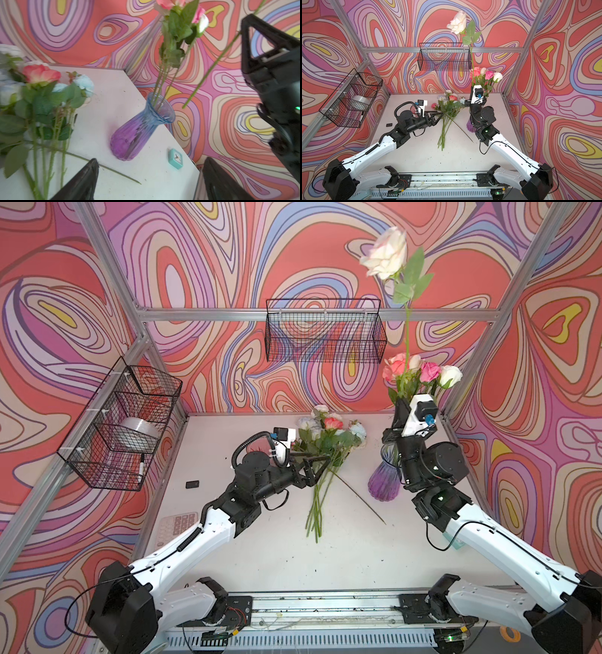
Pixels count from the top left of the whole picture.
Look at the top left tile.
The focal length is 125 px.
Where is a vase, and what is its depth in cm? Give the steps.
Position in the image: (140, 128)
Endpoints: (116, 157), (167, 101)
Span in pixels = sqrt((167 - 116)^2 + (157 - 101)^2) = 76 px
Real span ≈ 23.1 cm
Depth = focal length * real span / span in pixels = 125 * 23.1 / 76 = 38.0 cm
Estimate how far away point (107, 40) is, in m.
0.625
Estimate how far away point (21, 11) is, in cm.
36.0
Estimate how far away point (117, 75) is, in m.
0.742
